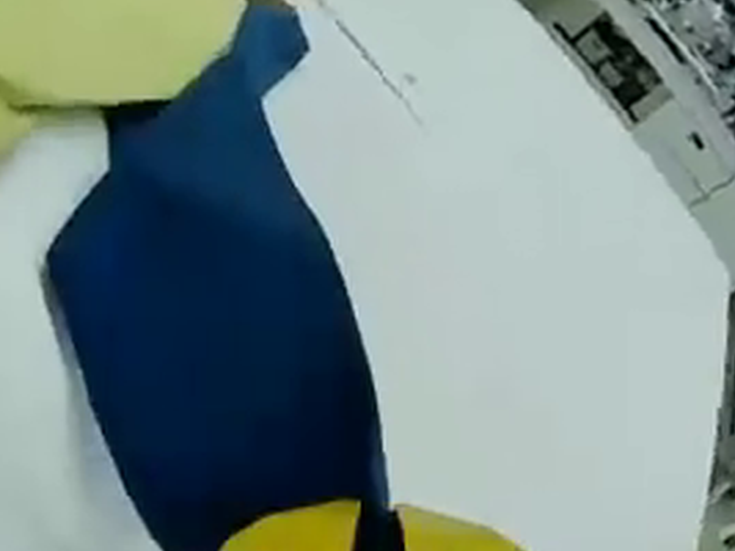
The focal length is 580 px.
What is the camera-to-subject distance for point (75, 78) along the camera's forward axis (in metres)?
0.249

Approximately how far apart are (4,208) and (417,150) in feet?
1.005

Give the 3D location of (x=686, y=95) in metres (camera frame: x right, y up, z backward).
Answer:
(1.360, 0.744, -2.116)

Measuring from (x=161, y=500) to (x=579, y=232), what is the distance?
1.604ft

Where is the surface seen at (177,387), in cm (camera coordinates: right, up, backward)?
(-6.0, -3.6, -17.5)

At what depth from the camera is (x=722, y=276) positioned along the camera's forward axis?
86.4cm

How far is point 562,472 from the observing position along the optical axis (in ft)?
1.132

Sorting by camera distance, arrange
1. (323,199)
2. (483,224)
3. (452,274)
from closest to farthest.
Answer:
(323,199)
(452,274)
(483,224)

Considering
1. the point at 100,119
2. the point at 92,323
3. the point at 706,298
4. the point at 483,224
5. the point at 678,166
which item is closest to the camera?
the point at 92,323

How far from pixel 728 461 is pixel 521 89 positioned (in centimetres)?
258.0

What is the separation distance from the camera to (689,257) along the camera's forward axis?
0.780 m

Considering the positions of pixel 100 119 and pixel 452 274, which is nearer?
pixel 100 119

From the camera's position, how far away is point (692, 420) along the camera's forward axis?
0.507 m

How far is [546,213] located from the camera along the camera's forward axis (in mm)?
524

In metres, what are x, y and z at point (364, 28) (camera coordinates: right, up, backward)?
(-0.003, 0.225, -0.499)

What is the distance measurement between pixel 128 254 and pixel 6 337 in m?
0.059

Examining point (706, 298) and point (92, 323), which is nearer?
point (92, 323)

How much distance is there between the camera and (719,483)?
2.314 meters

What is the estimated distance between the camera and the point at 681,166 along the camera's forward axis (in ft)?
6.520

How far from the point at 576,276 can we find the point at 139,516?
41.7 cm

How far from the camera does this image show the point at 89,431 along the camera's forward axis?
19.4 cm

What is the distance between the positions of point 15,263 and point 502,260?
0.333 metres

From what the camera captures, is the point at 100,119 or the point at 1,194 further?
the point at 100,119
